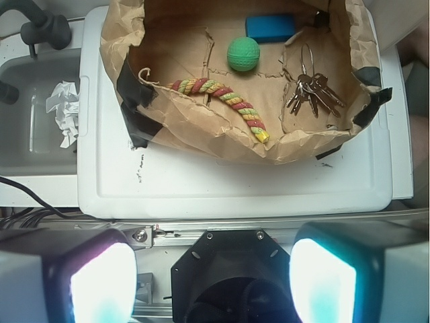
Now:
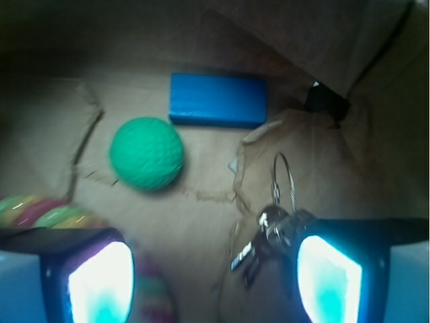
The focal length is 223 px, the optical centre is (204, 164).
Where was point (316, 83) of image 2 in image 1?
[318, 12]
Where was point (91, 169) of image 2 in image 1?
[214, 69]
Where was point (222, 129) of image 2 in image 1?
[273, 42]
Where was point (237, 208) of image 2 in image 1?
[285, 78]
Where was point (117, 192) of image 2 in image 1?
[228, 77]
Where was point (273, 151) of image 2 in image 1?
[300, 49]
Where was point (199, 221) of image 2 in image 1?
[268, 87]
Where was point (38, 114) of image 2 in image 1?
[183, 47]
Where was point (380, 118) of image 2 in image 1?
[340, 17]
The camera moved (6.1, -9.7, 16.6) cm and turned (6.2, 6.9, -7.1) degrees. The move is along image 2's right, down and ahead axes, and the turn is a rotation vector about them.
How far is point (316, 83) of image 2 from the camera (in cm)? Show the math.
Match in image 1: (318, 12)
Lens distortion: too large to triangulate
Depth by eye ≈ 14.7 cm
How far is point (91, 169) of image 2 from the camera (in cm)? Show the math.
Match in image 1: (214, 69)
Lens distortion: small
Corrected for the turn = (214, 69) rotated by (-6.2, -6.9, 7.1) degrees = (197, 97)
Shift in x = 197 - 91 = 106 px
Pixels from centre = 197 - 204 = -7 px
Depth = (focal length * move right - pixels from centre * move ahead) / shift = (223 * 6.1 - (-7) * 16.6) / 106 = (1360.3 - (-116.2)) / 106 = 1476.5 / 106 = 13.9 cm
